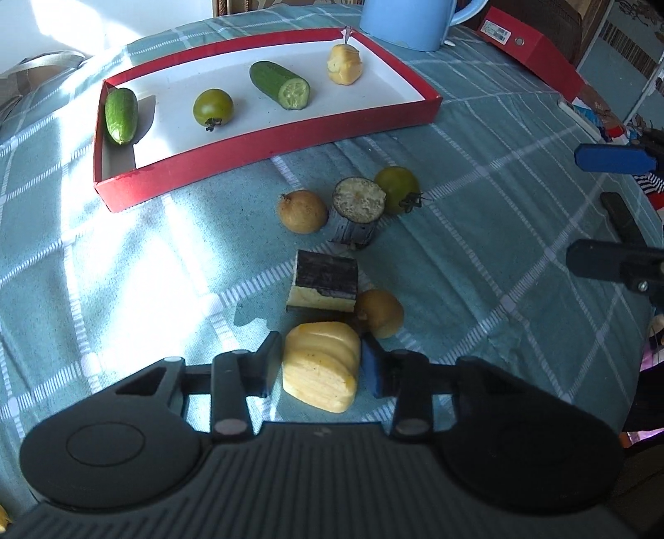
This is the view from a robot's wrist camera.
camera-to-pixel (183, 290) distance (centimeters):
17.4
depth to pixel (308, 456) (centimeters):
5.0
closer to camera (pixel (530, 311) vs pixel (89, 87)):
pixel (530, 311)
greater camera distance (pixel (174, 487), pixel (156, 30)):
pixel (156, 30)
